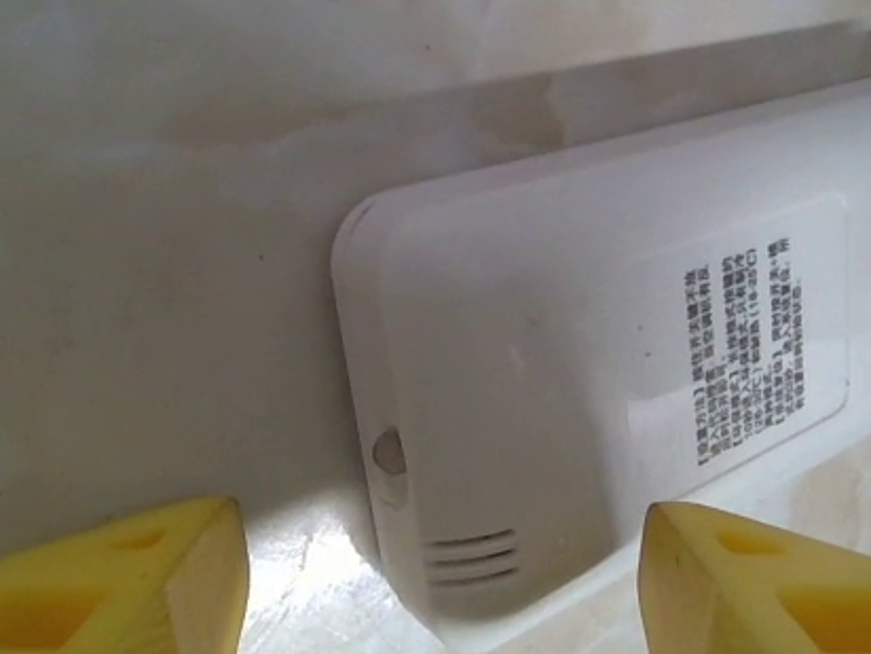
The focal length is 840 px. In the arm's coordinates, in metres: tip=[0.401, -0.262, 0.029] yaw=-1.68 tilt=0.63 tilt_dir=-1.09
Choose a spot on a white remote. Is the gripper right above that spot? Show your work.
White remote: pixel (620, 377)
Going straight down, the gripper lands at: (443, 539)
Error right in the image ≈ 0.019 m
Error up in the image ≈ 0.018 m
Image right, in the arm's axes = (cos(yaw), sin(yaw)) = (cos(-1.68), sin(-1.68)) = (-0.109, -0.994)
Image up, in the arm's axes = (-sin(yaw), cos(yaw)) = (0.994, -0.109)
Move = error right * image right + error up * image up = 0.019 * (-0.109, -0.994) + 0.018 * (0.994, -0.109) = (0.016, -0.021) m
New position = tip + move = (0.401, -0.262) + (0.016, -0.021) = (0.417, -0.283) m
Length of the move = sqrt(0.016^2 + (-0.021)^2) = 0.026 m
Lined up (within 0.02 m)? 0.026 >= 0.02, so no
